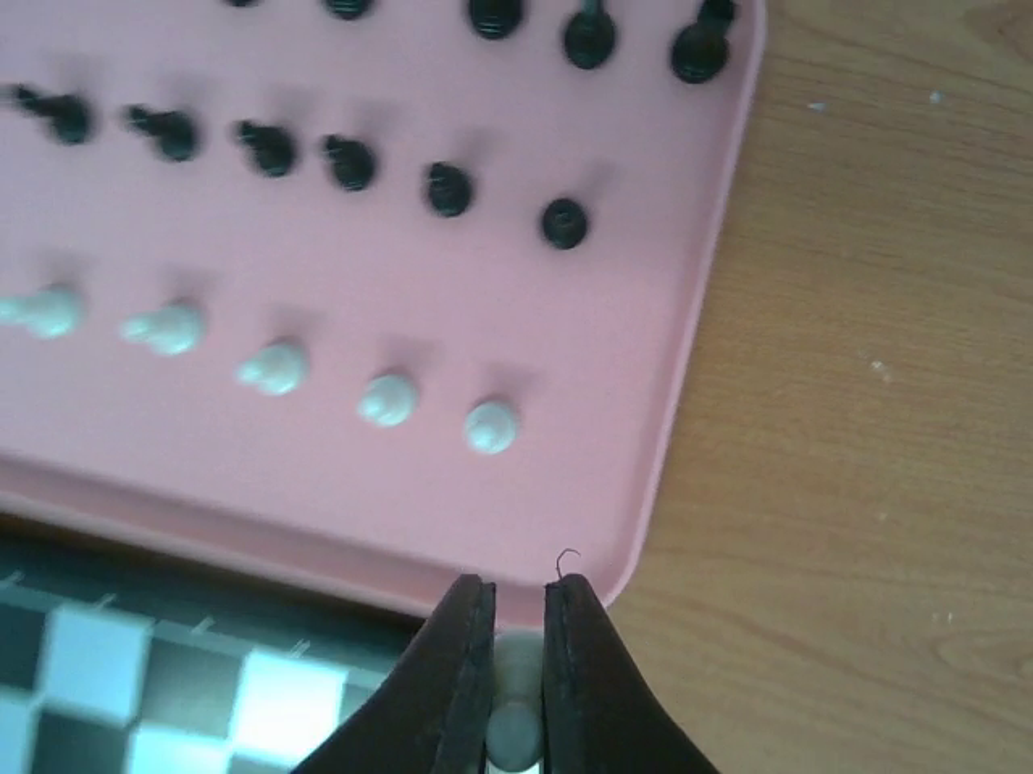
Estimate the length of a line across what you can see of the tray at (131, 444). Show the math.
Real size: about 20.4 cm
Edge pixels: (65, 312), (699, 312)
Size in the image = 699 - 65 = 634 px
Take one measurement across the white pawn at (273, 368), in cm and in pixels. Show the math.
Real size: about 1.6 cm
Edge pixels: (261, 352), (290, 391)
Size in the image = sqrt((290 - 261)^2 + (391 - 352)^2) = 49 px
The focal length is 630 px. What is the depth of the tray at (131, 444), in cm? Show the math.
Distance = focal length * real size / size in the image = 630 * 20.4 / 634 = 20.3 cm
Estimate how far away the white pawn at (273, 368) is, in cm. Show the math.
Distance = focal length * real size / size in the image = 630 * 1.6 / 49 = 20.6 cm
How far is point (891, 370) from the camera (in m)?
0.20
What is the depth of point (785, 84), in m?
0.20
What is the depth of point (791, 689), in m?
0.20
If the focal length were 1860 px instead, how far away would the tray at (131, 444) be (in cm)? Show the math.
Distance = focal length * real size / size in the image = 1860 * 20.4 / 634 = 59.8 cm
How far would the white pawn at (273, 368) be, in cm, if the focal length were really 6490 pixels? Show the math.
Distance = focal length * real size / size in the image = 6490 * 1.6 / 49 = 211.9 cm
